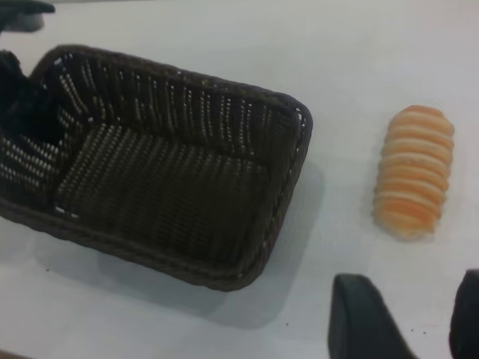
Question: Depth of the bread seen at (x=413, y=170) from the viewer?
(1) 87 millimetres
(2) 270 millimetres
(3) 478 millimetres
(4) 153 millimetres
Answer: (3) 478 millimetres

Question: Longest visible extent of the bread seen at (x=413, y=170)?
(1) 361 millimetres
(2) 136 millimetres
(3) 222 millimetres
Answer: (2) 136 millimetres

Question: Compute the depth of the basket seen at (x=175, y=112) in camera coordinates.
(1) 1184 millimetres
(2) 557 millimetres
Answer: (2) 557 millimetres

